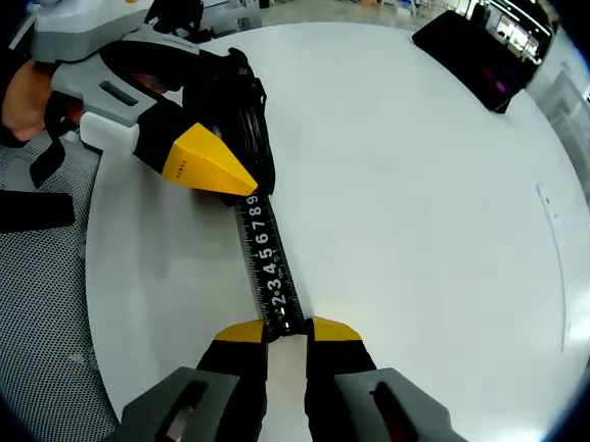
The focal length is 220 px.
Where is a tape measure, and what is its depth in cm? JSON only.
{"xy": [275, 289], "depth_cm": 11.3}
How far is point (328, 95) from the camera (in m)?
0.205
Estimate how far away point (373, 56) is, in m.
0.243
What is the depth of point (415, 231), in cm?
14.7
